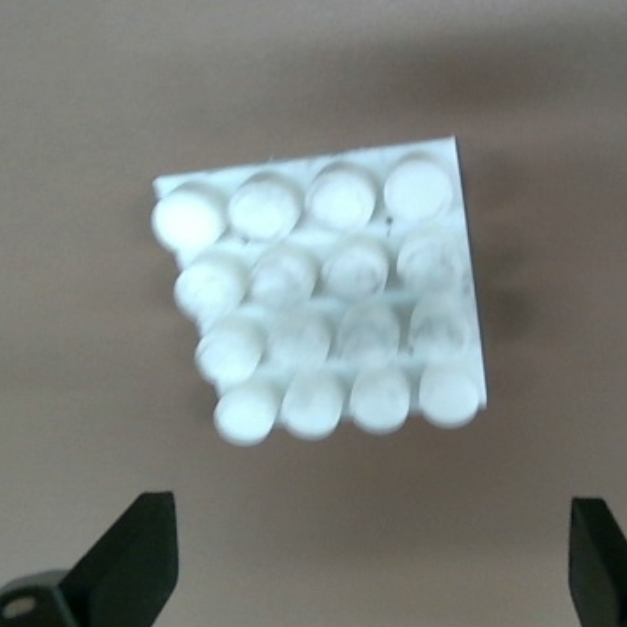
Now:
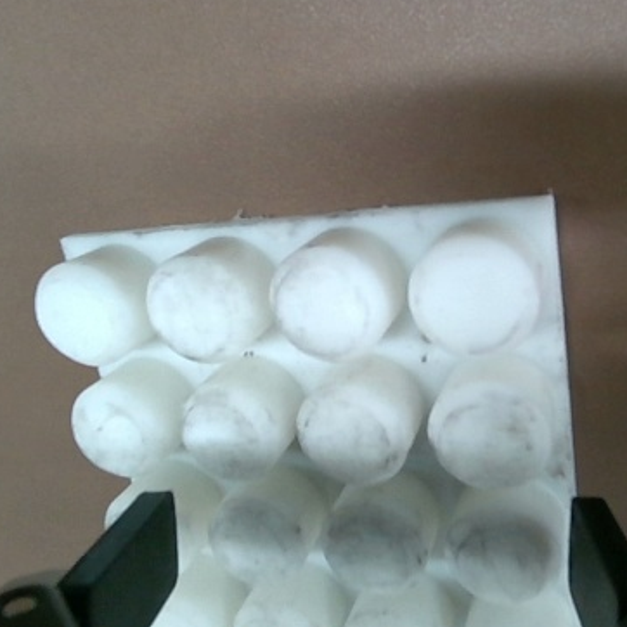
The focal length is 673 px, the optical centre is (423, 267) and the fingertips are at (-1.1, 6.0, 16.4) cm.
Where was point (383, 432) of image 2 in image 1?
[373, 270]
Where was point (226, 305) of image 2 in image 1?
[281, 208]
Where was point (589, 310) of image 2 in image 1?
[478, 199]
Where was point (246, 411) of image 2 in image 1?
[292, 268]
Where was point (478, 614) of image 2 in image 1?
[428, 373]
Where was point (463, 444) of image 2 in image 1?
[417, 271]
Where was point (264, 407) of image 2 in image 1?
[302, 266]
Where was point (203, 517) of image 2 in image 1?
[261, 341]
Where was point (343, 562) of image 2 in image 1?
[351, 350]
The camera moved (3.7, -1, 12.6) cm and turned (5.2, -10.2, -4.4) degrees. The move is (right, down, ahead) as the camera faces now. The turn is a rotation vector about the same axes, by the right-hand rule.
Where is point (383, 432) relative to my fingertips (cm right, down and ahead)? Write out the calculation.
In image 1: (373, 270)
Lens distortion: small
Without the rotation = (373, 270) rotated by (-5.2, 10.2, 4.4) degrees = (491, 332)
Parallax in x = 491 - 383 = 108 px
Pixels from centre = 491 - 423 = 68 px
Depth = (focal length · move right - pixels from centre · move ahead) / parallax = (673 · 3.7 - 68 · 12.6) / 108 = (2490.1 - 856.8) / 108 = 1633.3 / 108 = 15.1 cm
Right of the camera = (x - centre x) · depth / focal length = (383 - 423) · 15.1 / 673 = -0.9 cm
Down from the camera = (y - centre y) · depth / focal length = (432 - 267) · 15.1 / 673 = 3.7 cm
Offset = (right, down, depth) - fingertips = (-0.9, 3.7, 15.1) - (-1.1, 6.0, 16.4) = (0.2, -2.3, -1.3) cm
Between the fingers? no
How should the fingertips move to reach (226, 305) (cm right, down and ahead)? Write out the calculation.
In image 1: (281, 208)
Lens distortion: small
Without the rotation = (281, 208) rotated by (-5.2, 10.2, 4.4) degrees = (406, 264)
Parallax in x = 406 - 226 = 180 px
Pixels from centre = 406 - 423 = -17 px
Depth = (focal length · move right - pixels from centre · move ahead) / parallax = (673 · 3.7 - (-17) · 12.6) / 180 = (2490.1 - (-214.2)) / 180 = 2704.3 / 180 = 15.0 cm
Right of the camera = (x - centre x) · depth / focal length = (226 - 423) · 15.0 / 673 = -4.4 cm
Down from the camera = (y - centre y) · depth / focal length = (305 - 267) · 15.0 / 673 = 0.8 cm
Offset = (right, down, depth) - fingertips = (-4.4, 0.8, 15.0) - (-1.1, 6.0, 16.4) = (-3.3, -5.2, -1.4) cm
Between the fingers? no
